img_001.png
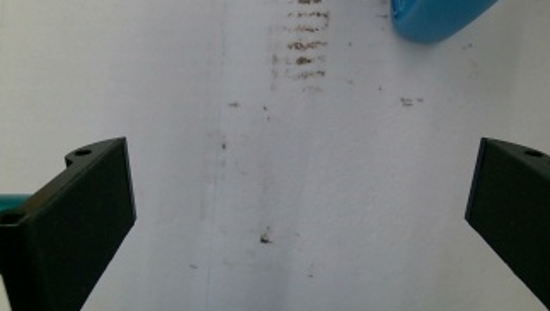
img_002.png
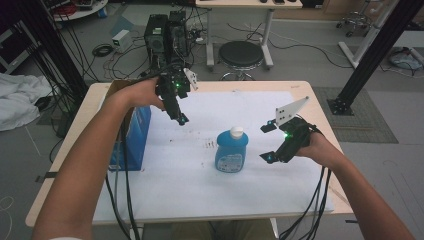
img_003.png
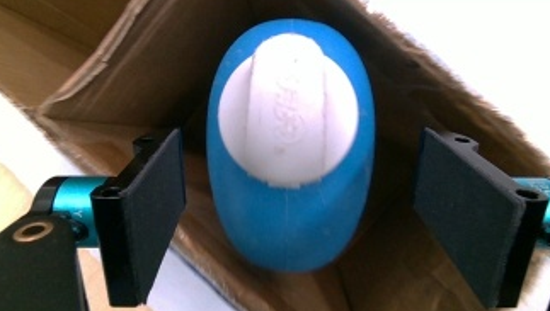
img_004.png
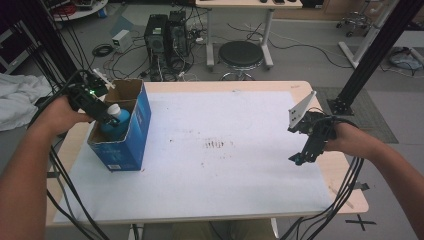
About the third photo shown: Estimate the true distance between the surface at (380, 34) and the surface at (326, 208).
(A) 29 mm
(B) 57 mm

B

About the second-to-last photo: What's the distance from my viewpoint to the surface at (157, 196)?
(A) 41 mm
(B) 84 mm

B

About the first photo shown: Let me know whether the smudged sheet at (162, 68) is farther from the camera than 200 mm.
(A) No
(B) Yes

B

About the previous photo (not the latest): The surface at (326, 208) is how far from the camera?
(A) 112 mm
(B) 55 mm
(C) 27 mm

A

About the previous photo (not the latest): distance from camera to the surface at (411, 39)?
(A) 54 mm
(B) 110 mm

B

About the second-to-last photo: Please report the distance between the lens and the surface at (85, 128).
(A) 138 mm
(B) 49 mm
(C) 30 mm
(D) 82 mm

A

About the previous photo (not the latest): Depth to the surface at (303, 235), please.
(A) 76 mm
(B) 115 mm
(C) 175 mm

B

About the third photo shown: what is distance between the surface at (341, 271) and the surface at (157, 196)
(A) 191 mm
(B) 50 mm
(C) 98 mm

A

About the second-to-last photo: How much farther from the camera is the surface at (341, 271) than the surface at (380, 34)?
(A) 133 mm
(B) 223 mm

A

